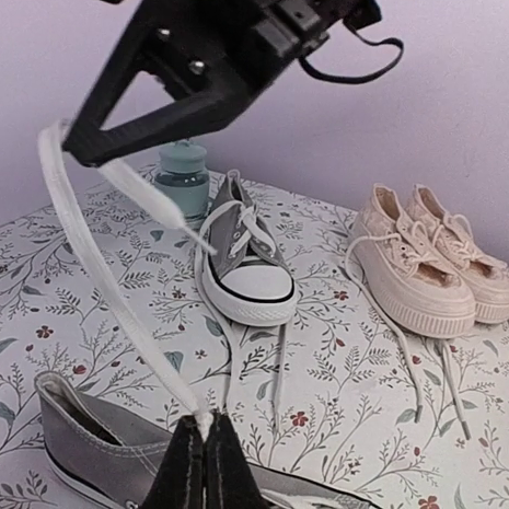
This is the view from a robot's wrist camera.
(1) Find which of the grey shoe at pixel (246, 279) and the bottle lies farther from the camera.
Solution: The bottle
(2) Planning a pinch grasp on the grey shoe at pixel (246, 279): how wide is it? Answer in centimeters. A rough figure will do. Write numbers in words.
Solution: Nine centimetres
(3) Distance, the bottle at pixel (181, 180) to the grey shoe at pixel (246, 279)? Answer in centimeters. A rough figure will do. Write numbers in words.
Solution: Twenty-one centimetres
